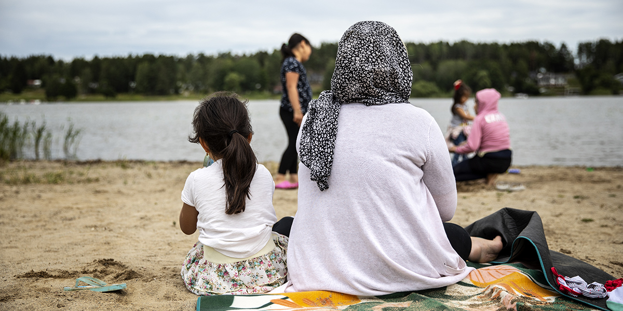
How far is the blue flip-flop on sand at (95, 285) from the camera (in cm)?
236.7
